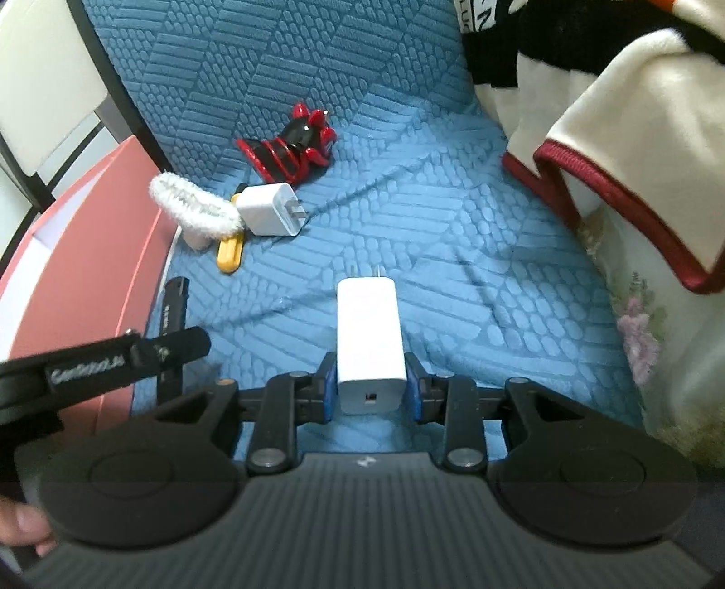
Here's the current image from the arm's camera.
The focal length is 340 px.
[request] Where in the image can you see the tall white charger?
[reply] 369,335
